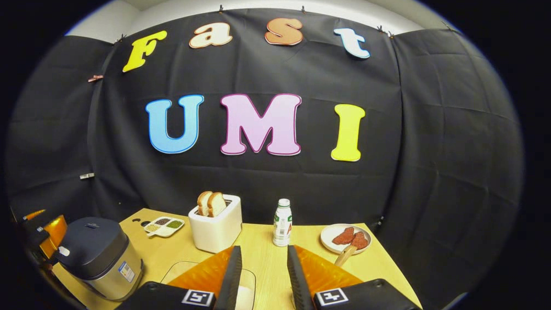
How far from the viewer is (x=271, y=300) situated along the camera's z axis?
0.288m

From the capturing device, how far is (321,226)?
2.303ft

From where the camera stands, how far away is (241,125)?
2.489 feet

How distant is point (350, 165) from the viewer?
31.87 inches

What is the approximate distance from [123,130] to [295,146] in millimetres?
910

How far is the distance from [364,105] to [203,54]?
2.836 ft

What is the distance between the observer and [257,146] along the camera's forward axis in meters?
0.773

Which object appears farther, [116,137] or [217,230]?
[116,137]

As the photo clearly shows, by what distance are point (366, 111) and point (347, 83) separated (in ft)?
0.612

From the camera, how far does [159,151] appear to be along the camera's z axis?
0.737m

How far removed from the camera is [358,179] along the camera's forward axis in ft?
2.688

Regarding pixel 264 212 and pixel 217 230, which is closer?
pixel 217 230

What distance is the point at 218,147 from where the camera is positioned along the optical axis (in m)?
0.762

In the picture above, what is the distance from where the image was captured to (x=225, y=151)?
2.513ft

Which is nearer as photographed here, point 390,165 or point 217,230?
point 217,230

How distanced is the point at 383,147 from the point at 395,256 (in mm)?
701

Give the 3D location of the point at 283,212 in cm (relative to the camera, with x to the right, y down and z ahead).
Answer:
(2.8, 21.0, 54.3)

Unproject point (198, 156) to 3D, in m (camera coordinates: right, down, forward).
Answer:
(-0.354, 0.001, 0.758)

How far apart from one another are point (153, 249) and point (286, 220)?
504mm

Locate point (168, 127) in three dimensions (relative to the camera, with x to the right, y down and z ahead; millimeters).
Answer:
(-516, -167, 728)

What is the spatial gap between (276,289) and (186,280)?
41.0 centimetres
